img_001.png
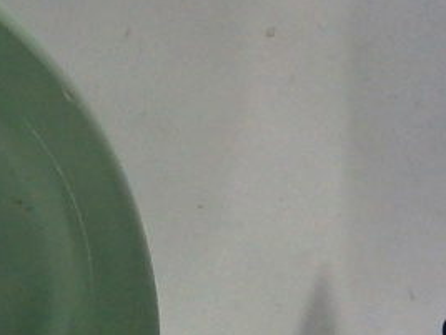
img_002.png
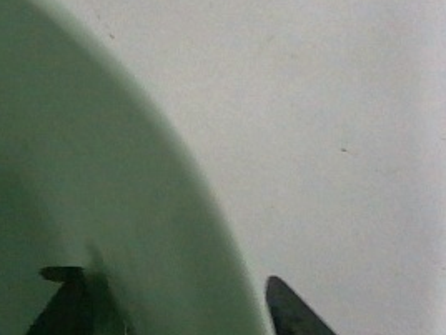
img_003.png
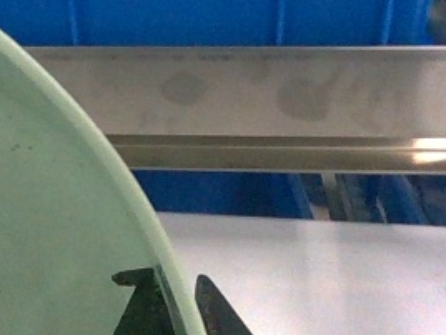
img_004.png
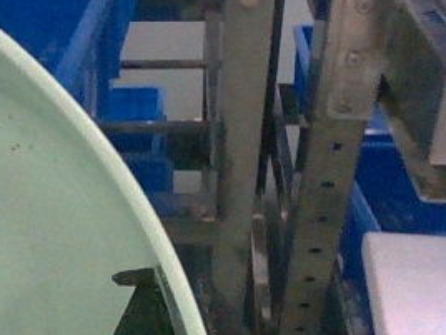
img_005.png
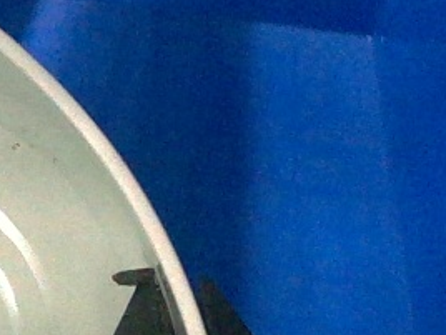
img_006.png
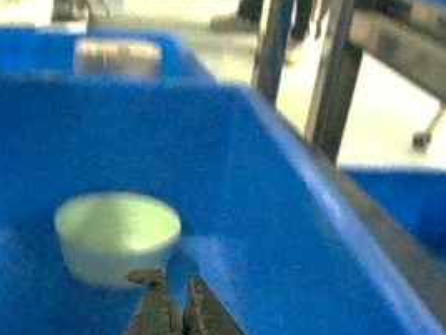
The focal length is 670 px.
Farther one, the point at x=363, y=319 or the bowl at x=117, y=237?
the bowl at x=117, y=237
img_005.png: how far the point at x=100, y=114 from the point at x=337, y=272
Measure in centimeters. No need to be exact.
18 centimeters
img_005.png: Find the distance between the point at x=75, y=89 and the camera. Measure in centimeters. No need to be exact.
45 centimeters
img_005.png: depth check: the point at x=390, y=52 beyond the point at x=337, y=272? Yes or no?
yes
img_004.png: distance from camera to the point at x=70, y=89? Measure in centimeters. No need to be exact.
55 centimeters
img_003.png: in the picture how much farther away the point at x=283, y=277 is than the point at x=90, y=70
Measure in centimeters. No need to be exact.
10 centimeters
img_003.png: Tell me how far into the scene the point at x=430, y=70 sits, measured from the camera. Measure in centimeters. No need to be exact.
45 centimeters
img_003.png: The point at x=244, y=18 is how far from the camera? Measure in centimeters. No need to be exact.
45 centimeters
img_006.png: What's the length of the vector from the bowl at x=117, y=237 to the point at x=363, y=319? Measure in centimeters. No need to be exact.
37 centimeters
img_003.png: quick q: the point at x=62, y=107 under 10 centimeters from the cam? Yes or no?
yes
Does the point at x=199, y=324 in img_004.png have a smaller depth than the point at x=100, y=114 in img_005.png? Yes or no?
yes
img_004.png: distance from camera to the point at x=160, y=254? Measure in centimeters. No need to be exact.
8 centimeters
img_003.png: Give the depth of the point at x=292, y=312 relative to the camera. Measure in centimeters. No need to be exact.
52 centimeters
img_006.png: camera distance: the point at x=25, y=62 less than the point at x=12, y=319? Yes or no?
no
